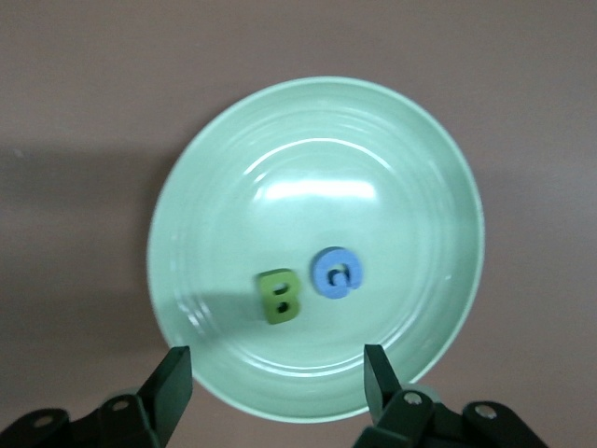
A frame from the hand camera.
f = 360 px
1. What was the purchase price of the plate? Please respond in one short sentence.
The price of the plate cannot be determined from the photo.
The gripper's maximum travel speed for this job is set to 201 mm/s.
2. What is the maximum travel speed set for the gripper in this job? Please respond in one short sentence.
The maximum travel speed is set to 201 mm/s.
3. Estimate the distance between the camera and the pale green plate at [410, 187]. No need to be exact.
23 centimetres or so.
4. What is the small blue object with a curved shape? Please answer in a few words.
A letter G
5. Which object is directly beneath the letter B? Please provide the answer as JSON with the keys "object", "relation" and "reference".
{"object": "plate", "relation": "under", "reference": "letter B"}
6. is the blue round letter at [336, 273] more distant from the lens than pixel [183, 48]
Return a boolean.
True
